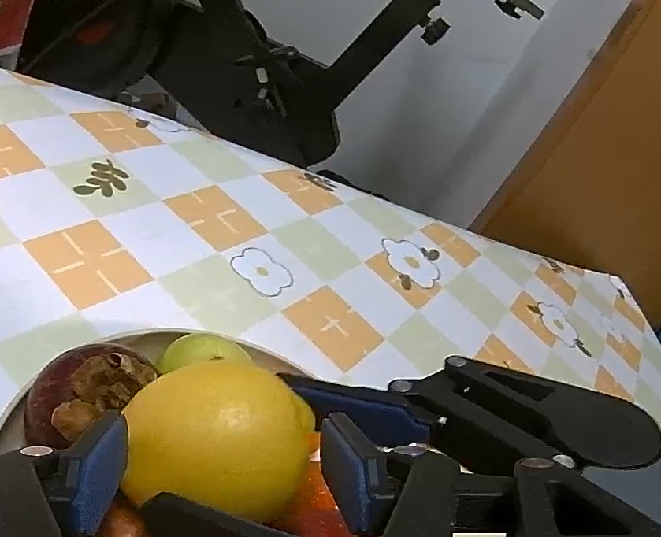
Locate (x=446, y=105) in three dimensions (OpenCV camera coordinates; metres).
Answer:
(0.276, -0.371, 1.312)

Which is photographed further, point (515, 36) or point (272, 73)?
point (515, 36)

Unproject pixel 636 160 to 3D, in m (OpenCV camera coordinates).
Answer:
(0.399, -0.138, 0.678)

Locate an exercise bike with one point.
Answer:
(233, 13)

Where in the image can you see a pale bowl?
[1,438]

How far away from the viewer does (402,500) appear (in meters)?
0.087

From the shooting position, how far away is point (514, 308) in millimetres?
527

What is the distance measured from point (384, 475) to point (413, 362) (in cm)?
29.5

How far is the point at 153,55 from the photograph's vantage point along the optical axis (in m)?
1.088

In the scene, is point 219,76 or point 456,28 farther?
point 456,28

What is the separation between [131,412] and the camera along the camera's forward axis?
158 mm

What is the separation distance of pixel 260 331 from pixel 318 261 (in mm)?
97

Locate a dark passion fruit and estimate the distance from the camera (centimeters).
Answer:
(76,391), 18.9 centimeters

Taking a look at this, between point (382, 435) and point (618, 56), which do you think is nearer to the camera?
point (382, 435)

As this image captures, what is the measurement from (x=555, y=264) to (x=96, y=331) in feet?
1.815

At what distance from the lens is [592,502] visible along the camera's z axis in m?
0.081

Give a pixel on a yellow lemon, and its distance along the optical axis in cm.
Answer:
(217, 438), 14.8 cm

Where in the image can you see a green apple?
[202, 349]

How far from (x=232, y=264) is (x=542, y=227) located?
528 mm

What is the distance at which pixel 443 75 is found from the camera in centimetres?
127.5

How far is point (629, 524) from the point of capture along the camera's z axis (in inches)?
2.86

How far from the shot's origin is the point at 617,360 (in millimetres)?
573
